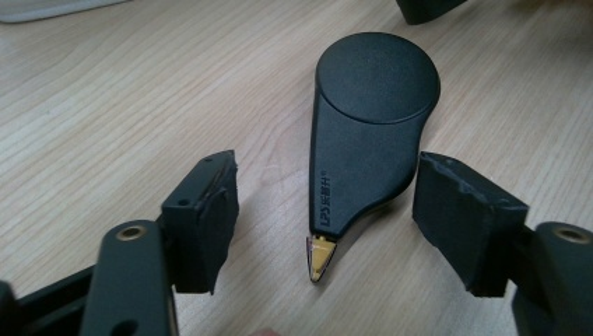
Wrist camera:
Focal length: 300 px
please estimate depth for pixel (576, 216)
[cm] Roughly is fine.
11cm.
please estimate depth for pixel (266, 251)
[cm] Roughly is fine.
10cm.
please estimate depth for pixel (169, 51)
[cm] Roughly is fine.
15cm.
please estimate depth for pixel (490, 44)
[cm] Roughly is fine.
15cm.
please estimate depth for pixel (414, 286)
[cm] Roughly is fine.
10cm.
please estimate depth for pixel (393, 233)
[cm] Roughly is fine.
11cm.
